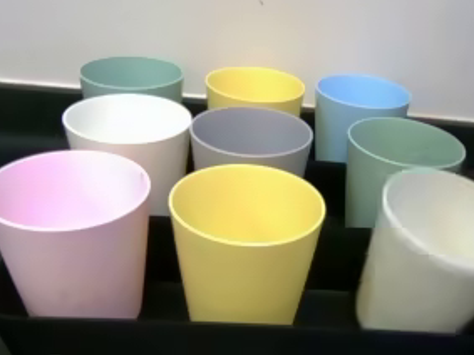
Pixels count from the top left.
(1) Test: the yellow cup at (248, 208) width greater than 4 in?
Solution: no
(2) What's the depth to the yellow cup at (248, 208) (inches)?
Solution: Around 11.5 in.
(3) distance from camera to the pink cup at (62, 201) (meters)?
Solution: The camera is 0.281 m from the pink cup at (62, 201).
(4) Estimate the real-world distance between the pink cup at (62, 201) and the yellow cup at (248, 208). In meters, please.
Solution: Looks like 0.096 m.
